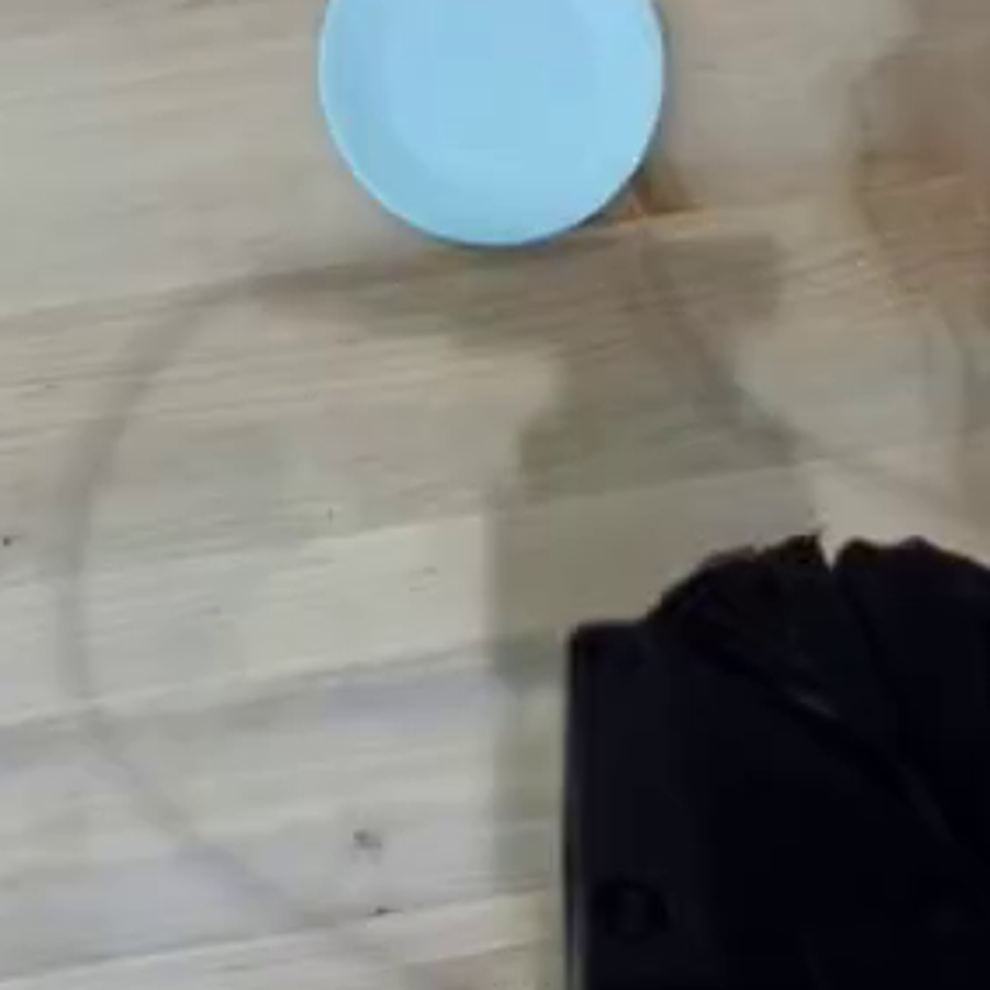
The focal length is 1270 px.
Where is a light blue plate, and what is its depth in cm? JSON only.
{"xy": [491, 64], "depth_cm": 42.6}
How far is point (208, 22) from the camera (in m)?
0.425
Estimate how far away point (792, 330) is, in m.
0.444
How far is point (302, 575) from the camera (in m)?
0.443
